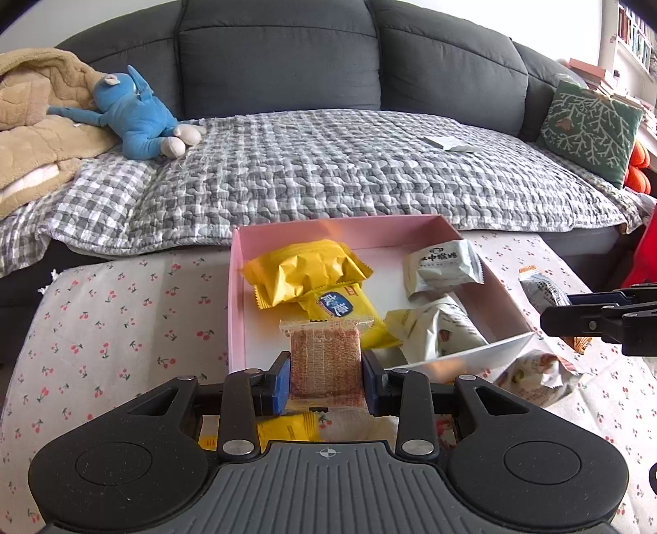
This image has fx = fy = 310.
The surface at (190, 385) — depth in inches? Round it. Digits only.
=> 3
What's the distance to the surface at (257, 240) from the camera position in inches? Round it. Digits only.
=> 13
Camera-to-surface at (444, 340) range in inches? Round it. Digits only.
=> 9
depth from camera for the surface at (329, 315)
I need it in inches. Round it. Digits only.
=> 10
